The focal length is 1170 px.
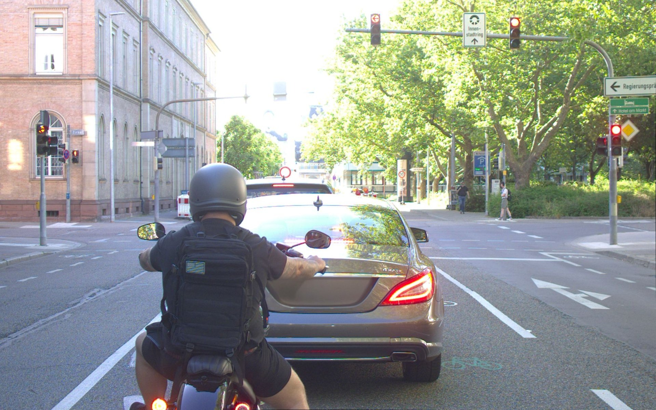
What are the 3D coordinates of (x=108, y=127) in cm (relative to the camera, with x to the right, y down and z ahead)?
(-906, -305, 4879)

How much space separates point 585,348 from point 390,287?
3847 millimetres

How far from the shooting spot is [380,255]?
8275 mm

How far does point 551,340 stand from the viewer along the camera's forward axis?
38.3ft

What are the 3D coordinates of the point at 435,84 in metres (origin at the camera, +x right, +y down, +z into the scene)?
(6.67, -7.01, 71.35)

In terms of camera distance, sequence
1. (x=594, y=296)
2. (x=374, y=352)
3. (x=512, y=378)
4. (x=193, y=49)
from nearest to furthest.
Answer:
(x=374, y=352)
(x=512, y=378)
(x=594, y=296)
(x=193, y=49)

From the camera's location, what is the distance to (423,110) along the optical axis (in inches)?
2818

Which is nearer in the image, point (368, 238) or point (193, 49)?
point (368, 238)

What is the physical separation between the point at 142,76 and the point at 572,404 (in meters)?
51.5

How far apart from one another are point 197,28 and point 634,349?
2785 inches

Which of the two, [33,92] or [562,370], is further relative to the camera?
[33,92]

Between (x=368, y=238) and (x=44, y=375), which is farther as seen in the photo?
(x=44, y=375)

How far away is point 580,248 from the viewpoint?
29.3m

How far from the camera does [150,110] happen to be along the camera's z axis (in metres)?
60.4

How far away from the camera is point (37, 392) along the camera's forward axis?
879 centimetres

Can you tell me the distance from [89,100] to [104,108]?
2.34 feet

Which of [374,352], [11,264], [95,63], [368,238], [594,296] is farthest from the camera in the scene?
[95,63]

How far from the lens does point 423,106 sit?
72.7 m

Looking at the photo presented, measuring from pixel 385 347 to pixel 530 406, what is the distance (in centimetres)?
115

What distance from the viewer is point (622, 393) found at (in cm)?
878

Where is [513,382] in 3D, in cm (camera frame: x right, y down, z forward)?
(147, 141, 915)

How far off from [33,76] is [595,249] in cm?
2735

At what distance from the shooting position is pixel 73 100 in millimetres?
48329
